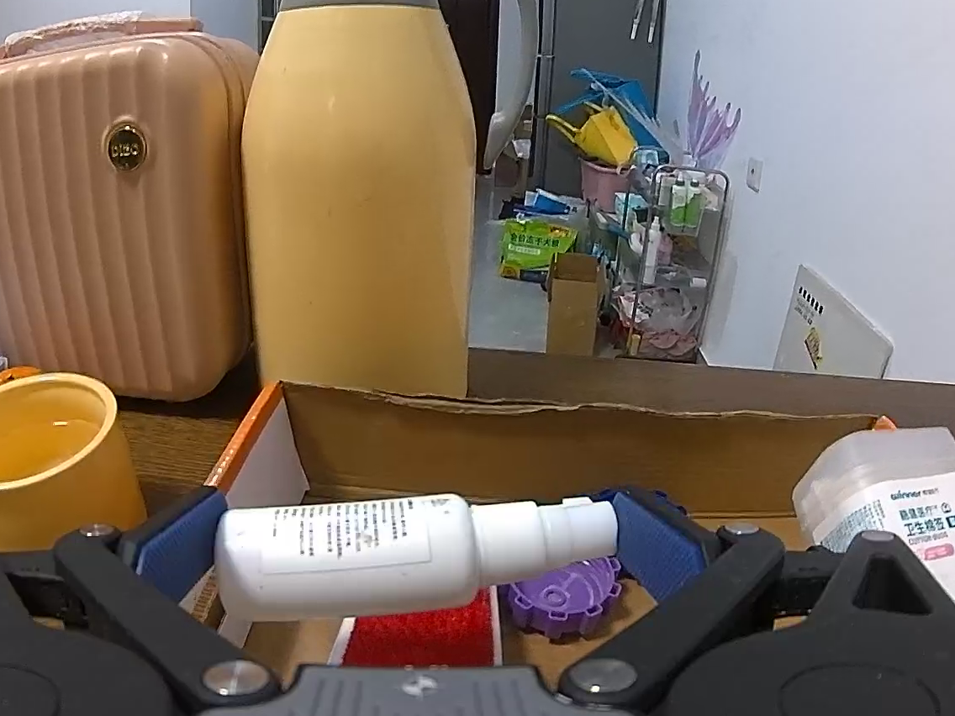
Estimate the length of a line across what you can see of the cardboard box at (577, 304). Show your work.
Real span ≈ 16.7 cm
Edges: (548, 303), (599, 305)
Apparent span = √((599 − 548)² + (305 − 303)²) = 51 px
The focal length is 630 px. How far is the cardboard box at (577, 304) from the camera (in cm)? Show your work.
Distance = focal length × real span / apparent span = 630 × 16.7 / 51 = 206.3 cm
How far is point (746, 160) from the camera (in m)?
1.59
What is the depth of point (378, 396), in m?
0.30
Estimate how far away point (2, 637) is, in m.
0.06
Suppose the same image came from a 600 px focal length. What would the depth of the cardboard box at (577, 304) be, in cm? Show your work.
Distance = focal length × real span / apparent span = 600 × 16.7 / 51 = 196.5 cm
